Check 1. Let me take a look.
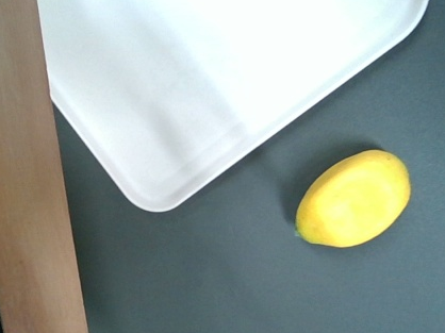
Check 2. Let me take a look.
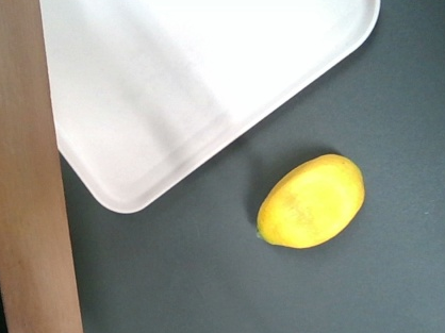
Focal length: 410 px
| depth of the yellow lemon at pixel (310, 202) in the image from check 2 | 28.6 cm |
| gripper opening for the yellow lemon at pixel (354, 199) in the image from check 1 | 5.7 cm |
